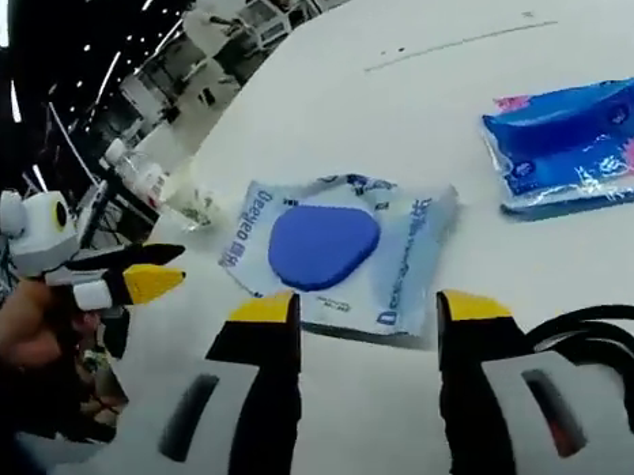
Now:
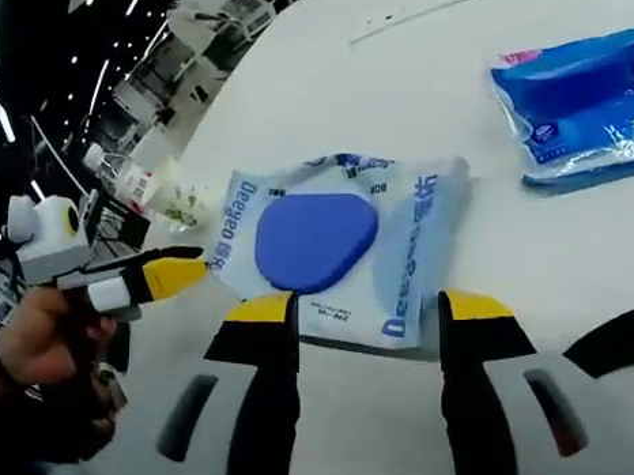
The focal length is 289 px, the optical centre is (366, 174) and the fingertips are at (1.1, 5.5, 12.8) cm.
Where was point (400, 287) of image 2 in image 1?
[394, 286]
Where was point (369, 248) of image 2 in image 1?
[370, 254]
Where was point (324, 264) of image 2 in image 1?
[330, 266]
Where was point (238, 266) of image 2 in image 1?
[251, 264]
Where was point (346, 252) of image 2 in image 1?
[350, 257]
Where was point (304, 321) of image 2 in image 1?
[309, 313]
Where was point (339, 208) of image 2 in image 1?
[346, 220]
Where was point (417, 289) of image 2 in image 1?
[408, 288]
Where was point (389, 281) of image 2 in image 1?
[385, 281]
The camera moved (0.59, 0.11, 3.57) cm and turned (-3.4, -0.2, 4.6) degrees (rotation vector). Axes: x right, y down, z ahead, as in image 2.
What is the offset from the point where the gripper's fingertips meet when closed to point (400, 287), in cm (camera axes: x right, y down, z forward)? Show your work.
In image 1: (394, 286)
Lens distortion: small
Without the rotation = (394, 286) rotated by (3.4, 0.2, -4.6) degrees = (402, 264)
Shift in y = 264 - 287 = -23 px
Pixels from centre = 264 - 174 = 90 px
Depth = (focal length * move down - pixels from centre * move ahead) / shift = (289 * 0.11 - 90 * 3.57) / (-23) = (31.79 - 321.3) / (-23) = -289.51 / (-23) = 12.6 cm
Right of the camera: about 1.6 cm
Down from the camera: about 5.3 cm
Offset = (right, down, depth) - fingertips = (1.6, 5.3, 12.6) - (1.1, 5.5, 12.8) = (0.5, -0.2, -0.2) cm
Is that point where the fingertips would close? yes
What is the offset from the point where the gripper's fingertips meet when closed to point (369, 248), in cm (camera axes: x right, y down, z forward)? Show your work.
In image 1: (370, 254)
Lens distortion: too large to triangulate
Depth: about 16.6 cm
Right of the camera: about 0.2 cm
Down from the camera: about 4.4 cm
Offset = (right, down, depth) - fingertips = (0.2, 4.4, 16.6) - (1.1, 5.5, 12.8) = (-0.9, -1.1, 3.8) cm
Is that point where the fingertips would close? no
